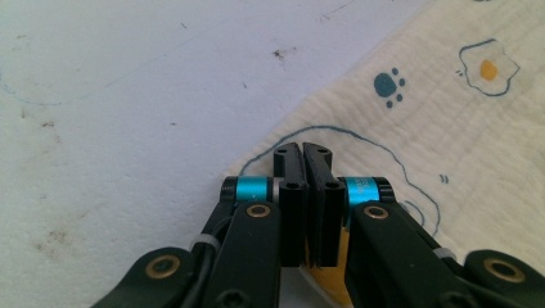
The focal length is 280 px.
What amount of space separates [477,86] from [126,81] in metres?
0.176

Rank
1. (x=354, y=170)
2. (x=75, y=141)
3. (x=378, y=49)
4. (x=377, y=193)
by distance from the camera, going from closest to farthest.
(x=377, y=193)
(x=354, y=170)
(x=75, y=141)
(x=378, y=49)

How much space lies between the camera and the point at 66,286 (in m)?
0.097

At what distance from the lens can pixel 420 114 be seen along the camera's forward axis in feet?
0.388

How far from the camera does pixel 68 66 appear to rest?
0.469ft

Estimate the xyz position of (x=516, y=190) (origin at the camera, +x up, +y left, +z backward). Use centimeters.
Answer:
(-1.5, -10.1, -11.5)

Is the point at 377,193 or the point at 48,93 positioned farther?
the point at 48,93

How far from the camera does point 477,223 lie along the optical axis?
0.106 m

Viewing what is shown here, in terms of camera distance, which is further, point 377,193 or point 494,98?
point 494,98

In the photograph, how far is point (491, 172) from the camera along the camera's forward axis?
0.119m

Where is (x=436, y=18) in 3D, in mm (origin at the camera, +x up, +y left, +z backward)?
(76, -92, -155)

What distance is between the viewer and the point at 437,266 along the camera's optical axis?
5.3 centimetres

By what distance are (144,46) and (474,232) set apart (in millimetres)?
172

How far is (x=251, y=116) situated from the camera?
130mm

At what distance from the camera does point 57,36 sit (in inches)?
6.00

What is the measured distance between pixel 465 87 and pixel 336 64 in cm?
6.5

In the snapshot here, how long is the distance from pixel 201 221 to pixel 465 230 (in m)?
0.097

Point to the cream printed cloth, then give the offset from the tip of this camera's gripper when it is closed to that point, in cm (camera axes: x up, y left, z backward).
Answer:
[450,121], offset (2.2, -6.8, -0.8)
